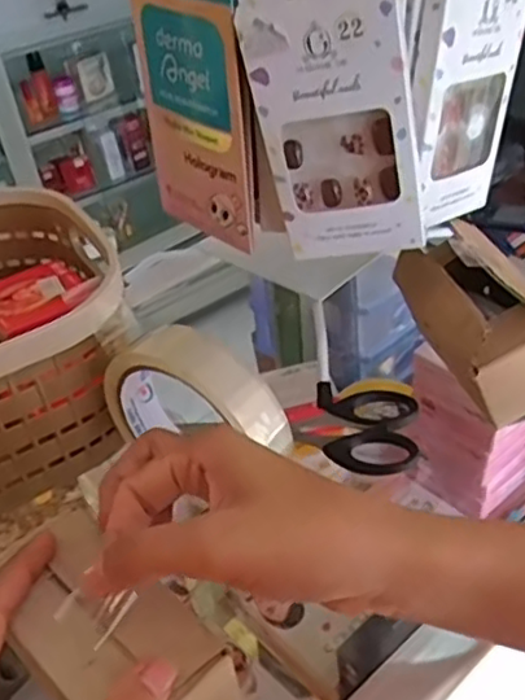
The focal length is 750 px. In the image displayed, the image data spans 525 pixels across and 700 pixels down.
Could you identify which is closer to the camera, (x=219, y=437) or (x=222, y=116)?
(x=219, y=437)

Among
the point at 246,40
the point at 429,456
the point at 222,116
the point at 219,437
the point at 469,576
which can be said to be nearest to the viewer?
the point at 469,576

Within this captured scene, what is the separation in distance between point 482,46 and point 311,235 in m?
0.118

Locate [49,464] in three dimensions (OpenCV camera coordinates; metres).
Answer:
(-0.108, 0.059, 0.384)

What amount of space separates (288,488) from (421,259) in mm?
193

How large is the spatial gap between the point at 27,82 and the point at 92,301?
160.9cm

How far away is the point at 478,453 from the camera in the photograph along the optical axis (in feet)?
1.766

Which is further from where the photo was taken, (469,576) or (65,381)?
(65,381)

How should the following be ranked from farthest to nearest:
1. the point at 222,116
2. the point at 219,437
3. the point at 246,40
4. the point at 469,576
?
the point at 222,116
the point at 246,40
the point at 219,437
the point at 469,576

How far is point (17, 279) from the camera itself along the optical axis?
0.450 metres

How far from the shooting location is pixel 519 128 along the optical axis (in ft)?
8.769

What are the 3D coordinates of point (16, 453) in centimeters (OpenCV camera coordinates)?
(-11.9, 5.1, 36.9)

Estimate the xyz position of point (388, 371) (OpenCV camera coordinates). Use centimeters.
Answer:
(12.4, 2.2, 73.9)

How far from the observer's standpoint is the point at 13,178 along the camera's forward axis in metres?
1.748

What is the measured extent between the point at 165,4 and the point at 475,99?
157mm

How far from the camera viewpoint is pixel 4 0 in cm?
156.7

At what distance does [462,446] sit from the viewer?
1.802ft

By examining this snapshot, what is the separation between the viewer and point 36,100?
71.12 inches

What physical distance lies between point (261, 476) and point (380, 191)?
0.175m

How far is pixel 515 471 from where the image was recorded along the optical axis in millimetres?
583

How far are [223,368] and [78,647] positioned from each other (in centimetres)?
12.6

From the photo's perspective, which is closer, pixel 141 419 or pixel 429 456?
pixel 141 419

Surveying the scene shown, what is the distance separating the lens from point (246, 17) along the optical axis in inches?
13.04
